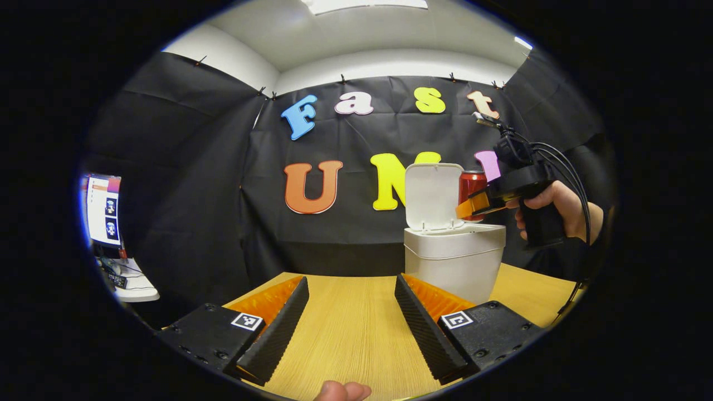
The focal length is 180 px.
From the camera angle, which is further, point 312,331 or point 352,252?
point 352,252

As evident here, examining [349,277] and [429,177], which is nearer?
[429,177]

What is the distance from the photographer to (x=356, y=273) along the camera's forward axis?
781 millimetres

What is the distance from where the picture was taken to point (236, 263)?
2.292 ft

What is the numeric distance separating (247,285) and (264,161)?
75.9cm

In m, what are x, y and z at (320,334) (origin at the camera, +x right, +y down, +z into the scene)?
(-0.079, 0.353, 0.305)

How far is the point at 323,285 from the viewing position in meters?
0.626

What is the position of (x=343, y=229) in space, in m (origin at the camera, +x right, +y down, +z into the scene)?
(-0.044, 0.137, 0.804)

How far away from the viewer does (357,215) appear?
80.6 centimetres

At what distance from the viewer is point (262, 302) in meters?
0.090

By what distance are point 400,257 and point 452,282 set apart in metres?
0.527

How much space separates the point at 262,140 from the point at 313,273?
85.8cm

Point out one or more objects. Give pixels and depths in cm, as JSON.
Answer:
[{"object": "white garbage bin", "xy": [453, 262], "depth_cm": 25.6}, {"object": "wooden table", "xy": [346, 328], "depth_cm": 34.0}]

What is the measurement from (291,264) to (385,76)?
140.7 cm

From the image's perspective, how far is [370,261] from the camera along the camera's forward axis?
0.777m

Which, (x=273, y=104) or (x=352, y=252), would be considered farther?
(x=273, y=104)

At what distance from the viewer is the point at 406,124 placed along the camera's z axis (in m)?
0.830

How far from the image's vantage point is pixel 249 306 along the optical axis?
81 millimetres
